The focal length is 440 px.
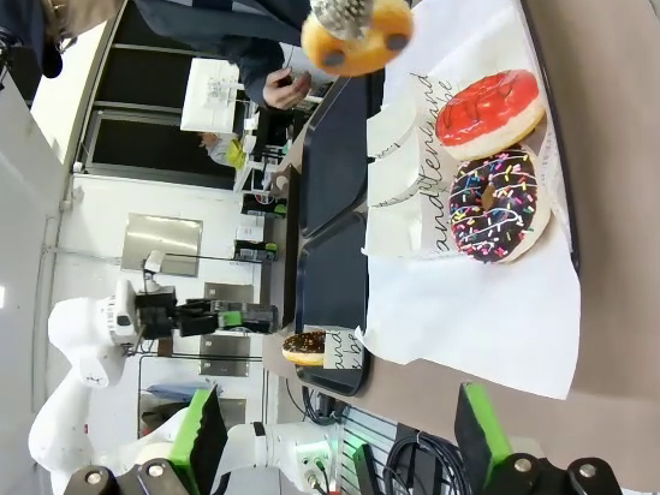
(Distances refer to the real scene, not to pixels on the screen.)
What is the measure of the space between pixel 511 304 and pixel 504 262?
1.38 inches

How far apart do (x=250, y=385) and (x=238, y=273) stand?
31.95 inches

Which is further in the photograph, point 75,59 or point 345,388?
point 75,59

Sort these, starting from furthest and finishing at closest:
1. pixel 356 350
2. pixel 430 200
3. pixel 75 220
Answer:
pixel 75 220 → pixel 356 350 → pixel 430 200

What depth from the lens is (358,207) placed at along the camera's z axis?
64.6 centimetres

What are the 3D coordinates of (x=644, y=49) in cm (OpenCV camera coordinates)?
(22.0, -14.2, 22.5)

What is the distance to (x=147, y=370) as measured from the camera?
273.8 cm

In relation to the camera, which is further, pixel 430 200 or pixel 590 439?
pixel 430 200

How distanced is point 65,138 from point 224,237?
144.8cm

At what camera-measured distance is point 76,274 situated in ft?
8.93

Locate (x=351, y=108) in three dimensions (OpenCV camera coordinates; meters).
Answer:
(0.037, -0.239, 0.724)

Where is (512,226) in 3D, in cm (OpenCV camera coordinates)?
(12.8, -1.6, 28.7)

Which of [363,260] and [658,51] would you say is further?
[363,260]

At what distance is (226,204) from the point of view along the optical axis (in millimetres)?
3172

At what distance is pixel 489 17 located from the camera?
0.38m

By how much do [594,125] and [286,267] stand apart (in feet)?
2.46

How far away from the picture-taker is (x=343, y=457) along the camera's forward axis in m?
0.93

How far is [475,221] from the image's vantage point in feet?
1.03

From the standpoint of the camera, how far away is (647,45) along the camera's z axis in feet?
0.73

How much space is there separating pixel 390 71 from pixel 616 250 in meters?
0.40

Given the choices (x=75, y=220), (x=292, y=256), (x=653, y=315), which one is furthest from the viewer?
(x=75, y=220)

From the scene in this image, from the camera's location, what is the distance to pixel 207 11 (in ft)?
2.38

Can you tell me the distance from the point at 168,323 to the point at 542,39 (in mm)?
702
